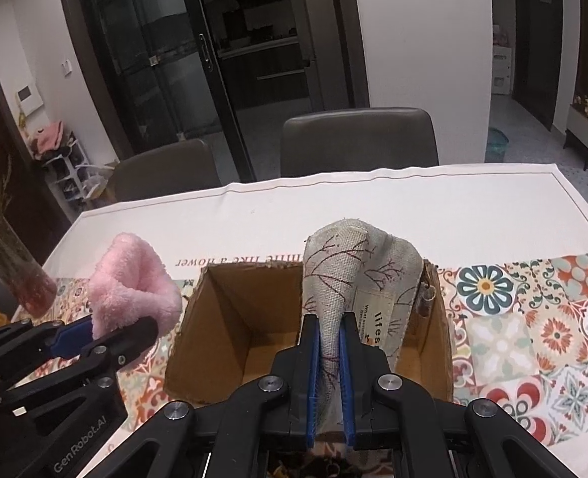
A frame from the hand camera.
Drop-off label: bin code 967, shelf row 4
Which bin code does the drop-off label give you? 967
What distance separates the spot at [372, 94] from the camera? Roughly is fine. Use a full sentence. Measured from the camera, the spot at [372, 94] is 1.3 m away.
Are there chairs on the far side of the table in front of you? Yes, there are.
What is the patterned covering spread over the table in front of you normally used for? It is used to protect and decorate a table.
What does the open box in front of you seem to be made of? Brown cardboard
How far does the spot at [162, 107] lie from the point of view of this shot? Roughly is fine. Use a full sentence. From the lens, the spot at [162, 107] is about 1.6 m away.
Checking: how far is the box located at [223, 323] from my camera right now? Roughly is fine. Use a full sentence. By my estimate, the box located at [223, 323] is 0.3 m from the camera.
